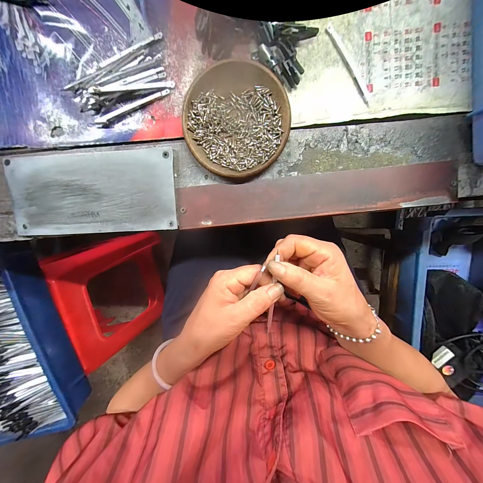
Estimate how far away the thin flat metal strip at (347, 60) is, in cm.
22.6
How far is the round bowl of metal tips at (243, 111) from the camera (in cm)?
22.9
